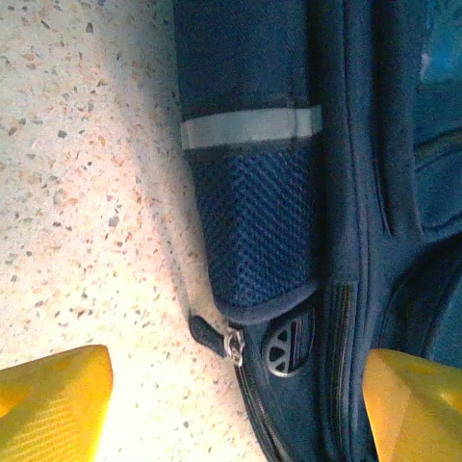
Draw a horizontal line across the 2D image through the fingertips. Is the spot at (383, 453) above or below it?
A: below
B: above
A
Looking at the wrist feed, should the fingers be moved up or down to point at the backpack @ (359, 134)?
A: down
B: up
B
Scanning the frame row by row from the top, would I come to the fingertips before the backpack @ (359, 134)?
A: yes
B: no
B
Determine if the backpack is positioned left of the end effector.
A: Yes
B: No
B
